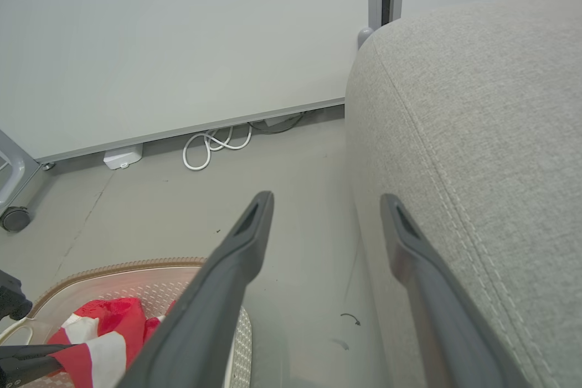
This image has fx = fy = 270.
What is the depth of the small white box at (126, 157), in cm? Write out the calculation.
Real span: about 10.0 cm
Edge pixels: (104, 162), (141, 154)
Span in pixels = sqrt((141 - 104)^2 + (162 - 154)^2) = 38 px
Depth = focal length * real span / span in pixels = 270 * 10.0 / 38 = 71.1 cm
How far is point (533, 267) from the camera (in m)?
0.120
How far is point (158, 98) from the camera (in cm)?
64.0
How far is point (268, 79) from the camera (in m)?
0.651
